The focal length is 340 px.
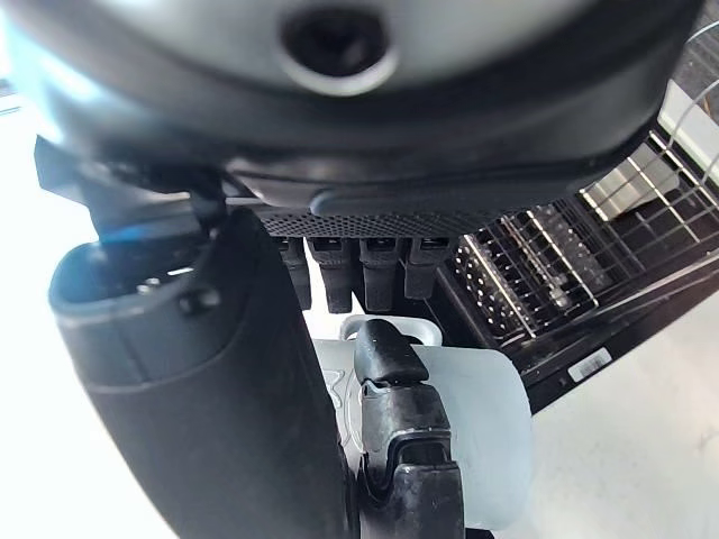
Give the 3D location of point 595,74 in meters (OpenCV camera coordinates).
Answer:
(0.031, -0.027, 0.044)

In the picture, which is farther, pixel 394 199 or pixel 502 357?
pixel 502 357

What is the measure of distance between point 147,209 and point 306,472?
56 millimetres

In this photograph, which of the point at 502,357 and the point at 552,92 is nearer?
the point at 552,92

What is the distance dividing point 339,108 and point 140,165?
0.096 ft

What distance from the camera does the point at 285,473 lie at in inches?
2.53

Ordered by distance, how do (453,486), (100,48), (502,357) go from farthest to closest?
1. (502,357)
2. (453,486)
3. (100,48)

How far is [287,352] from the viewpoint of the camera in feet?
0.202

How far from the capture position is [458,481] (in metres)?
0.094

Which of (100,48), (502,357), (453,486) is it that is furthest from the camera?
(502,357)

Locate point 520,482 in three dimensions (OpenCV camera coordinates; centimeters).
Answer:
(5.8, 7.2, 12.1)

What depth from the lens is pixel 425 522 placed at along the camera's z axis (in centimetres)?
9.1

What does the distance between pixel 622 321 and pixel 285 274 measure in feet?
1.550

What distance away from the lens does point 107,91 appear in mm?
40

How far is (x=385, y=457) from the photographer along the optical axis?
0.096 m

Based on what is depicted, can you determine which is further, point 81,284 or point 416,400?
point 416,400

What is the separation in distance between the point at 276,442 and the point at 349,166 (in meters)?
0.049

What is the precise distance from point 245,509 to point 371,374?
0.201ft

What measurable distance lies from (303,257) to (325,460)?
0.257ft

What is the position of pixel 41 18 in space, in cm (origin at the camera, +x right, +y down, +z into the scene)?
(-3.4, -2.9, 3.6)

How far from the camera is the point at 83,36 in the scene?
37 mm

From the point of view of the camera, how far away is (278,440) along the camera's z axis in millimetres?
61

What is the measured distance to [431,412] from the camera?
0.100 m
